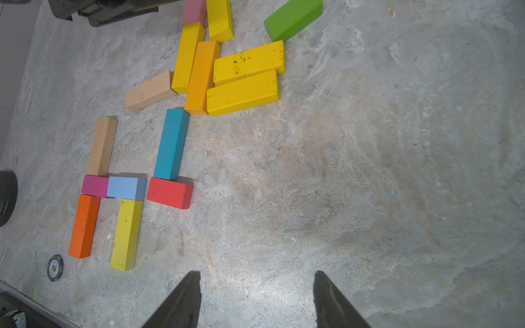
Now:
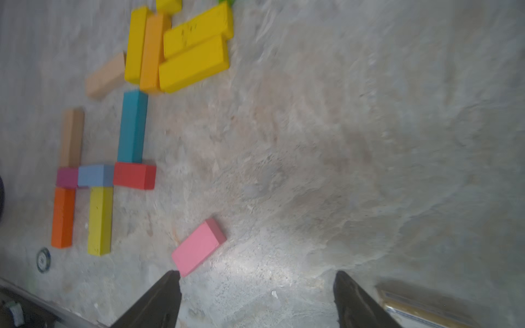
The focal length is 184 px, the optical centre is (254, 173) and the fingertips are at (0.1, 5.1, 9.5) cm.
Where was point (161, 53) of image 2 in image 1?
[211, 77]
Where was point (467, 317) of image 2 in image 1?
out of view
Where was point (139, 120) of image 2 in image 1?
[180, 138]
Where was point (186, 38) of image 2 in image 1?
[239, 68]
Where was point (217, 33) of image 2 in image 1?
[271, 67]
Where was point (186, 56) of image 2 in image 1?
[237, 84]
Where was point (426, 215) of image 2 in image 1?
[481, 268]
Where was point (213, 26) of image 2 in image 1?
[268, 60]
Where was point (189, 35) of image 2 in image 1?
[241, 65]
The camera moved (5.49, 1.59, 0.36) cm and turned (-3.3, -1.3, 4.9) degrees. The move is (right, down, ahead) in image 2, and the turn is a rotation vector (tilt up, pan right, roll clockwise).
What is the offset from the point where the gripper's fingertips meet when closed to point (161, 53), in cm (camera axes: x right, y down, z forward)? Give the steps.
Match in image 1: (211, 77)
Lens distortion: small
Without the rotation = (211, 77) rotated by (3.3, 1.3, -4.9) degrees = (205, 68)
Shift in x = 205 − 161 = 44 px
Pixels from centre = 205 − 254 = -49 px
Depth = (focal length × move right − pixels from centre × move ahead) / shift = (184 × 5.49 − (-49) × 0.36) / 44 = (1010.16 − (-17.64)) / 44 = 1027.8 / 44 = 23.4 cm
Right of the camera ≈ -11.8 cm
Down from the camera ≈ -14.3 cm
Offset = (right, down, depth) − fingertips = (-11.8, -14.3, 23.4) − (0.1, 5.1, 9.5) = (-11.9, -19.4, 13.9) cm
Between the fingers? no
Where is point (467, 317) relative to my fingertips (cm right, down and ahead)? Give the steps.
Match in image 1: out of view, so can't triangulate
Depth by eye ≈ 12.7 cm
Right of the camera ≈ 14.8 cm
Down from the camera ≈ 9.2 cm
Offset = (right, down, depth) − fingertips = (14.8, 9.2, 12.7) − (0.1, 5.1, 9.5) = (14.7, 4.1, 3.2) cm
Between the fingers? no
